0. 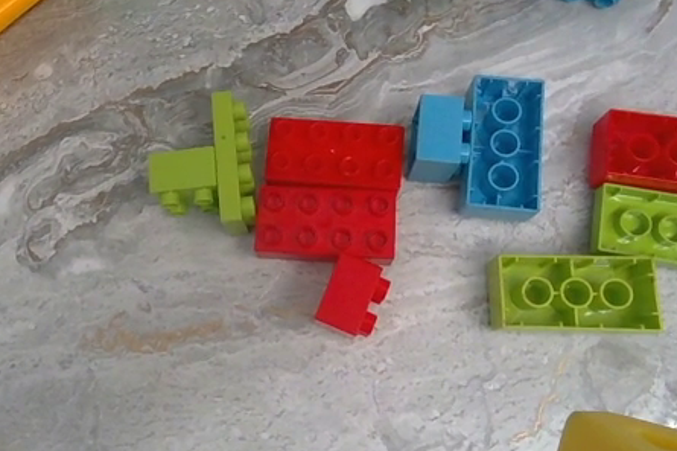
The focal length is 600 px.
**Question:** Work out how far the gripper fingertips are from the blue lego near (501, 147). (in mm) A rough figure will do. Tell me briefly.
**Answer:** About 228 mm from the blue lego near (501, 147).

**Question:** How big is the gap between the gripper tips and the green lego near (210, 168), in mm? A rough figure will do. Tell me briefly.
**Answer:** 192 mm.

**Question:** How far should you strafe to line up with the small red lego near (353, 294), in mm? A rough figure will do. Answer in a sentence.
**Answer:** That's 41 mm right.

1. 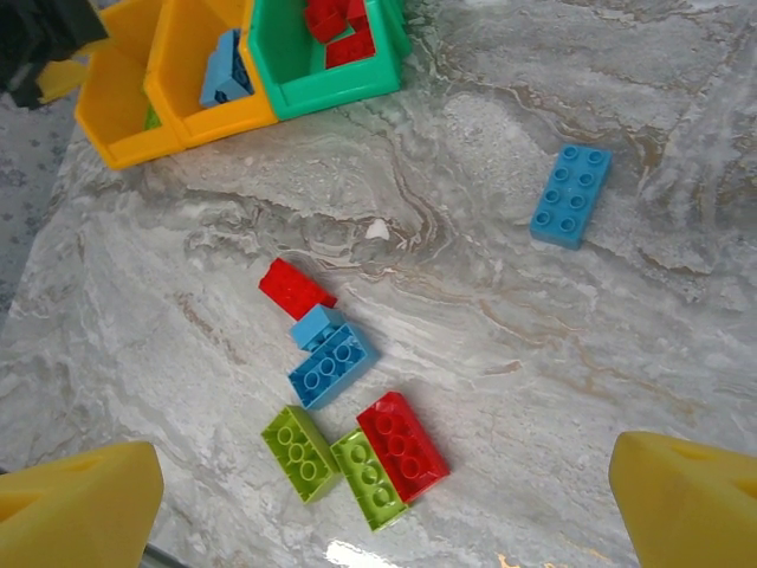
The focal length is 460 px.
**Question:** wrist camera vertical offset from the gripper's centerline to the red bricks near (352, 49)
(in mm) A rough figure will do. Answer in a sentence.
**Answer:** You need 87 mm up.

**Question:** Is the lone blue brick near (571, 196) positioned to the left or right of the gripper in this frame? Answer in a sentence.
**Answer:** The answer is right.

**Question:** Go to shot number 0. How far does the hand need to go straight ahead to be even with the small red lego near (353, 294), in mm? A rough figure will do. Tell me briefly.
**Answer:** 147 mm or so.

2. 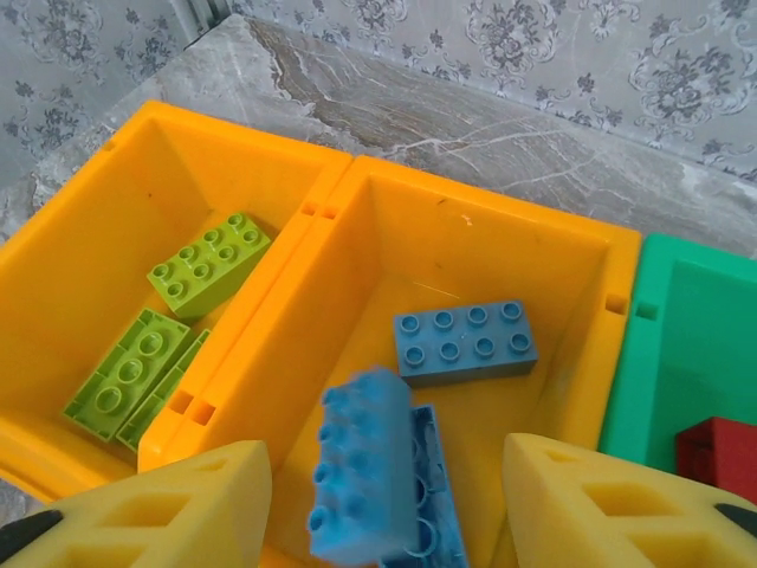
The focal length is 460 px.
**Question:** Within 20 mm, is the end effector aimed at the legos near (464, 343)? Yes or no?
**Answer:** No.

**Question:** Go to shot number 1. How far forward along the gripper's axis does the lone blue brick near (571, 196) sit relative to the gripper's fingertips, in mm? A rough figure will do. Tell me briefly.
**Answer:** Approx. 222 mm.

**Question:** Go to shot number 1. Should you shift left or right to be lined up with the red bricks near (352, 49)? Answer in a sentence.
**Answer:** I'm going with left.

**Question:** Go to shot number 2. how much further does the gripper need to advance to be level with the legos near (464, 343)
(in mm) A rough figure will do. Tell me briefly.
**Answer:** 112 mm ahead.

